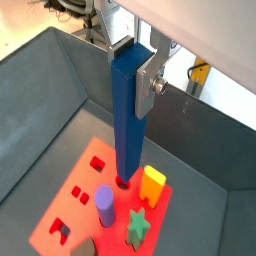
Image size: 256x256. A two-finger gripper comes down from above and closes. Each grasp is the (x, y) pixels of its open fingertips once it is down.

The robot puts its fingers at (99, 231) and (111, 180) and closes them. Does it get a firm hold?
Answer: Yes

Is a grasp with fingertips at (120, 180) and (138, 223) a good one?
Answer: No

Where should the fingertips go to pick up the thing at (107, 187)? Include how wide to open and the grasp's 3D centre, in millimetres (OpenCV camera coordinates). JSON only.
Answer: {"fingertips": [[90, 211], [119, 198]], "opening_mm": 54, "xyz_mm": [-36, 105, 286]}

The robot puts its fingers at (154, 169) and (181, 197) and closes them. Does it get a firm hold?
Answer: No

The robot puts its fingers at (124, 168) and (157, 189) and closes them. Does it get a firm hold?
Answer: No

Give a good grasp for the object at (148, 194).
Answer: [[139, 169], [165, 198]]

